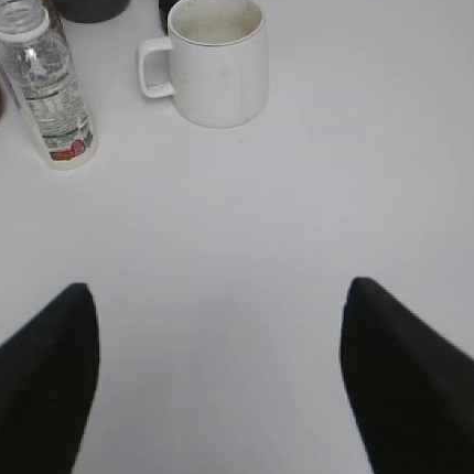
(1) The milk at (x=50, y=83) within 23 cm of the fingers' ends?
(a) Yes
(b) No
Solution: (b) No
